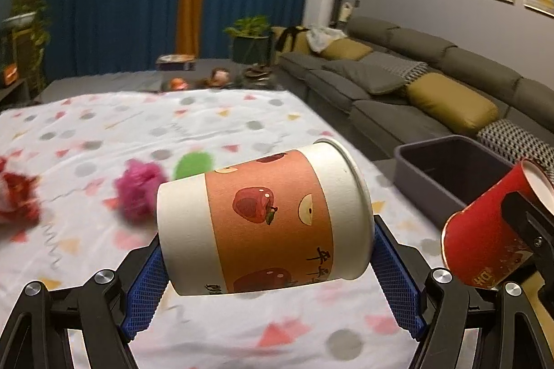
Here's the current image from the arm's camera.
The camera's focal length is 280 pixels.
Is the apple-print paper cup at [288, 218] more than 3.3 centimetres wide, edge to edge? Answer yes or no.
Yes.

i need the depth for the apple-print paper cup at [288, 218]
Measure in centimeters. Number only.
9.4

